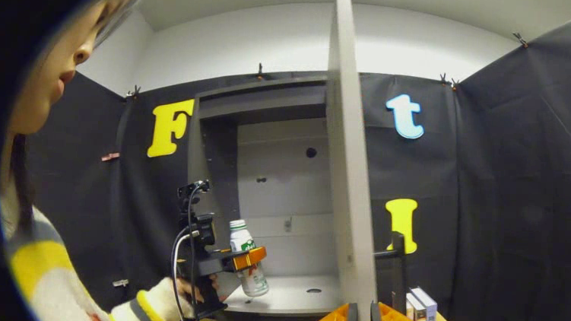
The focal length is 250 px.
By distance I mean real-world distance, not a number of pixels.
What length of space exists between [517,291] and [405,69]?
4.138 ft

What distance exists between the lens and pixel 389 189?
35.92 inches

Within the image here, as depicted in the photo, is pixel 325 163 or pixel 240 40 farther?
pixel 240 40

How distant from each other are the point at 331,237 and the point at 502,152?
0.733m

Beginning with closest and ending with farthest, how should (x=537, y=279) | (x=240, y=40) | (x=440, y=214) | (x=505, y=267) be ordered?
(x=537, y=279), (x=505, y=267), (x=440, y=214), (x=240, y=40)

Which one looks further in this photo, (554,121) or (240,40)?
(240,40)

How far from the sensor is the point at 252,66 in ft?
3.810

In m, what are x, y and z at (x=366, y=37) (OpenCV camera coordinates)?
(0.380, -0.790, 1.143)

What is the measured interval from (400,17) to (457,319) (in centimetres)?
199.7

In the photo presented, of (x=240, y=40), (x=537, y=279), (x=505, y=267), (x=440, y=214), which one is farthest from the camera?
(x=240, y=40)

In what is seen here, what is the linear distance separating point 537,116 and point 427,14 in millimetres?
1178

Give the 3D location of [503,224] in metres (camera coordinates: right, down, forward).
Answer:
(0.786, 0.250, 0.592)

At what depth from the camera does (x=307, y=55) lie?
1149 mm

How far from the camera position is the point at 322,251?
0.716 metres

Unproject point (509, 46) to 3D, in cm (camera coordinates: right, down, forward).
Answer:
(148.3, -108.8, 102.7)

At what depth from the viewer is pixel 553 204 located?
1.257 ft

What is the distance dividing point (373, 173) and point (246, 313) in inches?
30.14

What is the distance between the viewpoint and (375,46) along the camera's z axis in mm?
1118

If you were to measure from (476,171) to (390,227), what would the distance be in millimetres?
468

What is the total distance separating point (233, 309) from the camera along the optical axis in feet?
1.591

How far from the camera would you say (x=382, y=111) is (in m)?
0.969

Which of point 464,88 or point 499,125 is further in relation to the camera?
point 464,88

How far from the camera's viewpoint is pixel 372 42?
112.9 cm
